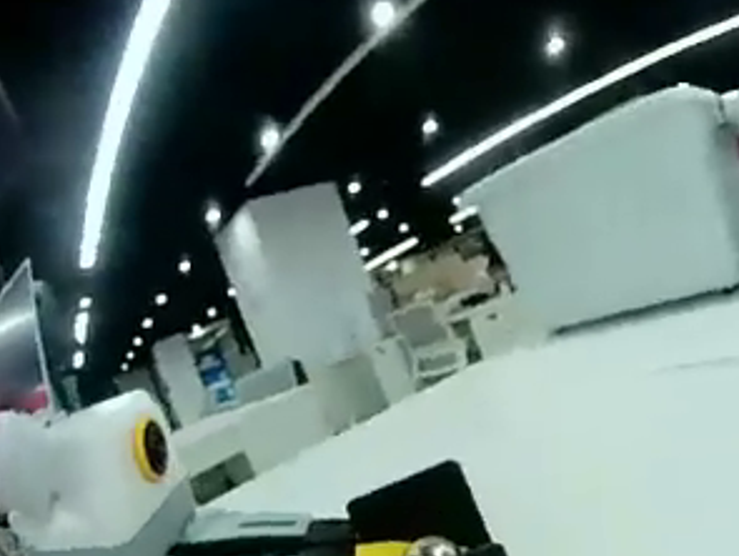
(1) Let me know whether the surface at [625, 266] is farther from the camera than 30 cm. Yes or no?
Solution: Yes
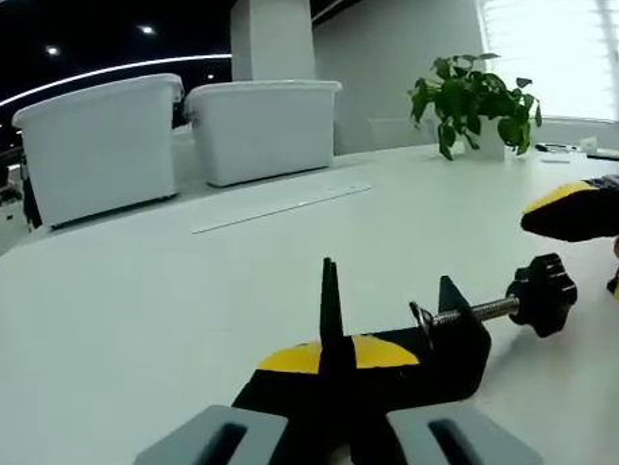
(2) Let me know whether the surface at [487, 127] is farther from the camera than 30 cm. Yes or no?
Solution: Yes
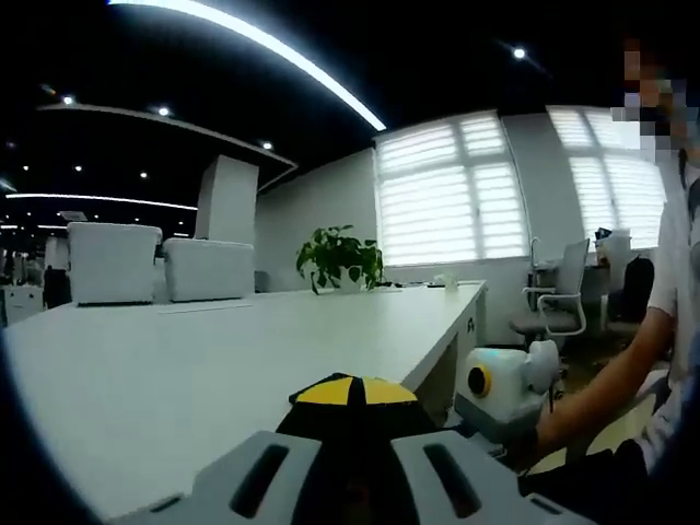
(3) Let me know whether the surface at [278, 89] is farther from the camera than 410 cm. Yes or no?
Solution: No
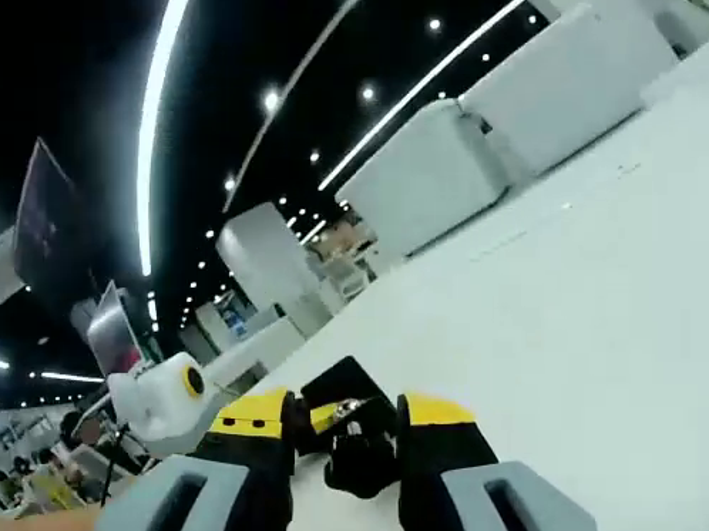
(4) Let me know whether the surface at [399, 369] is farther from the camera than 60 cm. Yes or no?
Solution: No
